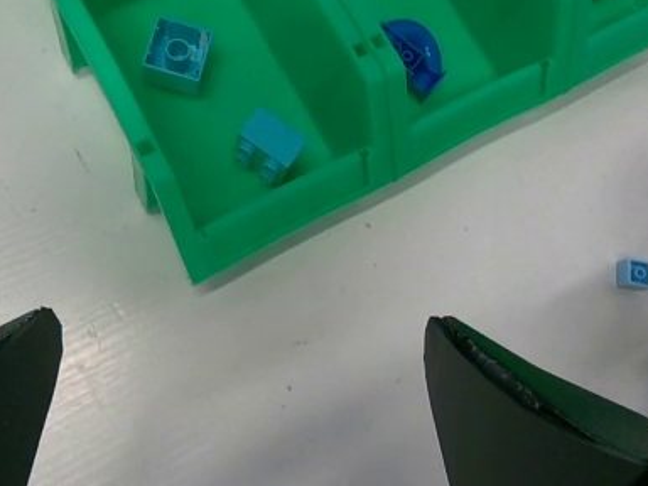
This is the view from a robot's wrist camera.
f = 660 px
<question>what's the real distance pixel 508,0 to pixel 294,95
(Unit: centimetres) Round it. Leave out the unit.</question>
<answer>13</answer>
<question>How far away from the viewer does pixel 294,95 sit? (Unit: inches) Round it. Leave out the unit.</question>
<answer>15</answer>
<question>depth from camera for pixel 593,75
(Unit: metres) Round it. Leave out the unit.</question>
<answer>0.40</answer>
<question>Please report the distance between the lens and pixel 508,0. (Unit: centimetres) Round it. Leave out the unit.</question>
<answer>38</answer>
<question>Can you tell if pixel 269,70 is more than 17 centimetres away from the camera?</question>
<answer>yep</answer>
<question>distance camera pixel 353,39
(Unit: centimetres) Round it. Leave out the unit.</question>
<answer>32</answer>
